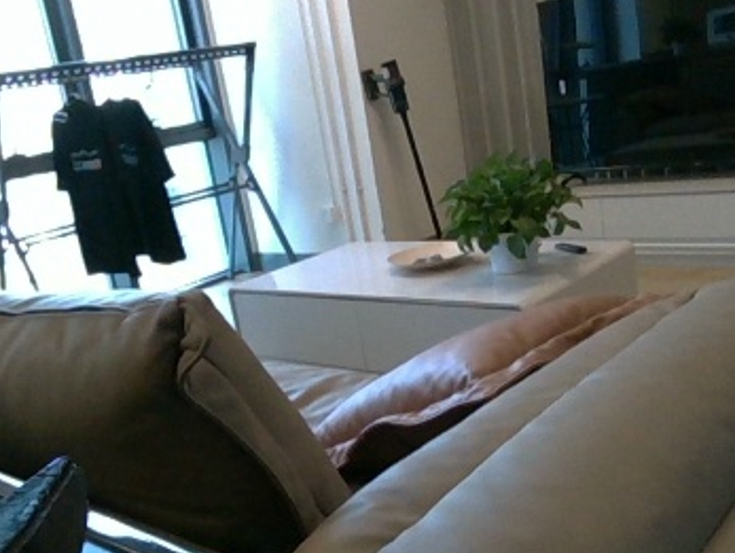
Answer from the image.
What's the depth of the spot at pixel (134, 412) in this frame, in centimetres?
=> 69.1 centimetres
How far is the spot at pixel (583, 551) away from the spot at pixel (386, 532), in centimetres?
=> 15.2 centimetres
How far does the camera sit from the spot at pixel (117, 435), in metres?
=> 0.705 metres
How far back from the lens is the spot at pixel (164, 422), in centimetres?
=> 69.4 centimetres
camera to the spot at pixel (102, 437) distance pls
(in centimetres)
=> 71.1 centimetres
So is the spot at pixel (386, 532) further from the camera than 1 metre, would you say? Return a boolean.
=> False
